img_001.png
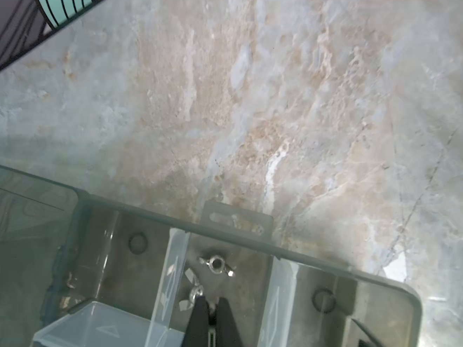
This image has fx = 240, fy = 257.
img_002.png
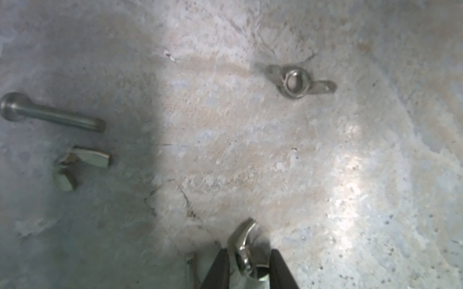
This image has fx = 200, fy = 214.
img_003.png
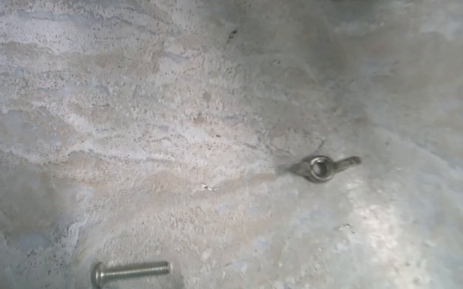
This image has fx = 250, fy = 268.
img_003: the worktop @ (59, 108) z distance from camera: 13.7 cm
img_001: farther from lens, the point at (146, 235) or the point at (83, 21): the point at (83, 21)
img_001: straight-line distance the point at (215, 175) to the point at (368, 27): 16.5 cm
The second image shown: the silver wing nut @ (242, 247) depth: 10.0 cm
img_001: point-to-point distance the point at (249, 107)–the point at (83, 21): 17.7 cm
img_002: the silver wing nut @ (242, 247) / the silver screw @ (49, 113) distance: 10.8 cm
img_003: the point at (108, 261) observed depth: 11.8 cm
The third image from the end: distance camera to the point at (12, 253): 18.2 cm
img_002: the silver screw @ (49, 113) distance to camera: 10.1 cm
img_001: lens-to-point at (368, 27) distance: 19.6 cm
